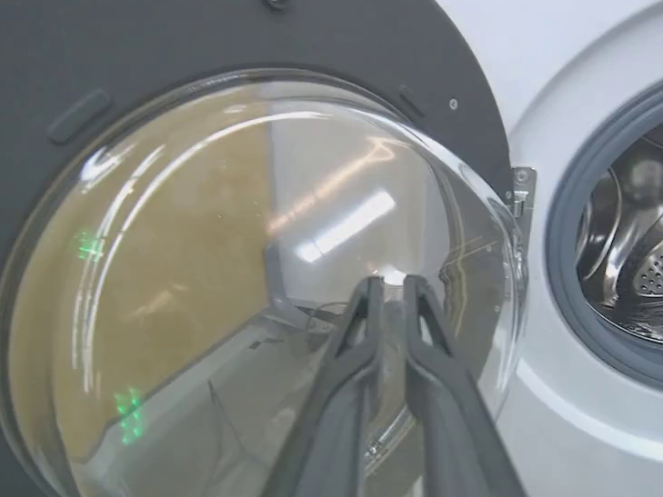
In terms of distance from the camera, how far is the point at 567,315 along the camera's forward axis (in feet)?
1.476

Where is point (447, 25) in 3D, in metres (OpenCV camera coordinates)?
(0.073, -0.143, 0.280)

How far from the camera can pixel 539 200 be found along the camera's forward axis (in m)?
0.427

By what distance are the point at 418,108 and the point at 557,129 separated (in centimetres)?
19.6

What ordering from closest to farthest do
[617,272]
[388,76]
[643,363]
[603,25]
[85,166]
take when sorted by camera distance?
[85,166]
[388,76]
[603,25]
[643,363]
[617,272]

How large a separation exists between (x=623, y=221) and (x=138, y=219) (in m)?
0.784

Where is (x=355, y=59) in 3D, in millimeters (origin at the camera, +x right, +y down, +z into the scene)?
(13, -105, 250)

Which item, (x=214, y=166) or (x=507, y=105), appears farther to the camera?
(x=507, y=105)

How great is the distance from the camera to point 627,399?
0.447 meters

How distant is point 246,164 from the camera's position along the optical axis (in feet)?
0.673

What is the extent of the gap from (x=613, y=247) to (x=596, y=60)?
0.484m

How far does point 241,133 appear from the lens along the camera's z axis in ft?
0.669

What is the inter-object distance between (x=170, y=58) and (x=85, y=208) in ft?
0.238

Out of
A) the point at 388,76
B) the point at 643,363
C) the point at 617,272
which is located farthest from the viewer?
the point at 617,272

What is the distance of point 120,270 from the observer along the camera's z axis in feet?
0.630

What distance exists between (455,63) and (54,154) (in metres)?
0.233

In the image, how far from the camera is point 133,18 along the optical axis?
0.633 feet

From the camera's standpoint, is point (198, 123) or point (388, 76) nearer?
point (198, 123)

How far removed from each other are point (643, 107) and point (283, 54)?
33.3 centimetres

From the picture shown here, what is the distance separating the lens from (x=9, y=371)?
7.45 inches

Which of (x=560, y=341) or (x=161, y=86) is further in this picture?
(x=560, y=341)

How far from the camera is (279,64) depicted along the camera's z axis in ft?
0.741

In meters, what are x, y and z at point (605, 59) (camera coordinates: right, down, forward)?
(0.242, -0.170, 0.365)
